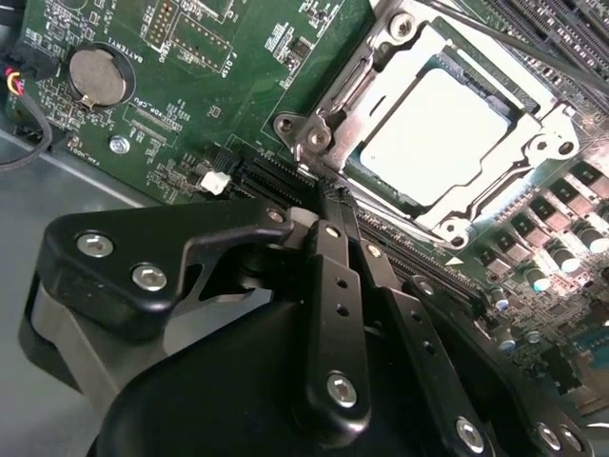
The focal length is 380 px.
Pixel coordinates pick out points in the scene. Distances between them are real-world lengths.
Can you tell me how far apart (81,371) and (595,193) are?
0.604 ft

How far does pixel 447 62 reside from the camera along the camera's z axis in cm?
12.7

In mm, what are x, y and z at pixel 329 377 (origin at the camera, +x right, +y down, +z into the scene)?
(5, 26, 64)

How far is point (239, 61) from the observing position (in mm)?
134

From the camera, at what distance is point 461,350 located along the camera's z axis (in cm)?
9.8

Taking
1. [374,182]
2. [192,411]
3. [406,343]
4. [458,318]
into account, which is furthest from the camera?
[374,182]

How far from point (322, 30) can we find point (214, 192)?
0.07 m

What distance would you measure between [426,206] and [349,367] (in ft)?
0.35

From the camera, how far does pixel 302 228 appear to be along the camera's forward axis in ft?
0.39

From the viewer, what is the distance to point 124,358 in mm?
65

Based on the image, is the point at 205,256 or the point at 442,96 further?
the point at 442,96

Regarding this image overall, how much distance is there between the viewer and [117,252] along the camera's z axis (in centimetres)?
7.3

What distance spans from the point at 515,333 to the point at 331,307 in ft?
0.56

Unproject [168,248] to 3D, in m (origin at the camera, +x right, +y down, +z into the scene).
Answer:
(-0.028, 0.005, 0.080)

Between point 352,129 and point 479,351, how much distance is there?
0.08 metres

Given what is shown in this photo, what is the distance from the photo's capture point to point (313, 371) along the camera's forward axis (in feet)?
0.21

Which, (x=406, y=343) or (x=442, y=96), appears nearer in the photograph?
(x=406, y=343)

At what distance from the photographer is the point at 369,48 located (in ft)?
0.41

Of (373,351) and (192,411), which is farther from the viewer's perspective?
(373,351)

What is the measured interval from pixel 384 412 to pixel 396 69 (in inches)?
4.14

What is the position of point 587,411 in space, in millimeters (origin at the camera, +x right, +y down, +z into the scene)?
(148, 96, 194)

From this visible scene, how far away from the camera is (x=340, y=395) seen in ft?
0.20

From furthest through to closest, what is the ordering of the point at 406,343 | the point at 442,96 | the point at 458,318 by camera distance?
the point at 442,96
the point at 458,318
the point at 406,343
